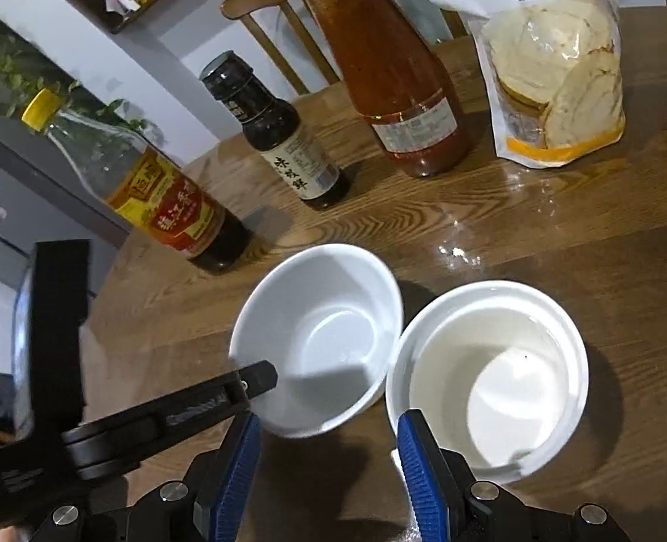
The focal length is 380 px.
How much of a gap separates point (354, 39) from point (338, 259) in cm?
14.2

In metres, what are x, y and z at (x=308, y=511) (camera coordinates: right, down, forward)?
(-0.015, 0.147, 0.199)

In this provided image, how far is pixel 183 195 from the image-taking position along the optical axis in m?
0.305

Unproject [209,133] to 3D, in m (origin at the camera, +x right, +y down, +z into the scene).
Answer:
(-0.445, -0.514, 1.273)

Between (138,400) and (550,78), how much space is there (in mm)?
446

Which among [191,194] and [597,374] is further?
[191,194]

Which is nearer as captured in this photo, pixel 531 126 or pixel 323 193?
pixel 531 126

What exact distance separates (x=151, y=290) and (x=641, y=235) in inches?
19.47

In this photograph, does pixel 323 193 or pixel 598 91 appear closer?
pixel 598 91

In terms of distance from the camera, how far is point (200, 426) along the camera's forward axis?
0.131 metres

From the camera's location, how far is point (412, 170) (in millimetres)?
288

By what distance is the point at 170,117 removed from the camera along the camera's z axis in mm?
1195

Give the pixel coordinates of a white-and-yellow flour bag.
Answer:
[543, 36]

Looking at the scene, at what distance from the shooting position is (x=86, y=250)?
0.456 ft

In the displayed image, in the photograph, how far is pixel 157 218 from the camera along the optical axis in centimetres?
29.5

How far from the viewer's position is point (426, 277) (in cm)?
24.7

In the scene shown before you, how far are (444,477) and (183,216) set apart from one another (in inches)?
11.61

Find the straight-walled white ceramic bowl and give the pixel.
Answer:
(494, 374)

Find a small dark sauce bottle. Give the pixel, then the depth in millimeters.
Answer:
(285, 141), 274 millimeters

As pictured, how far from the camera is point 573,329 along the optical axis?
4.89 inches
